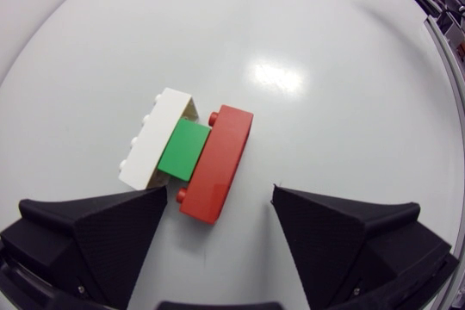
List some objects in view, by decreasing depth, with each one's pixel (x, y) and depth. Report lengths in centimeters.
1. green toy brick: [180, 156], 10.2 cm
2. white toy brick: [139, 170], 10.2 cm
3. red toy brick: [213, 174], 9.8 cm

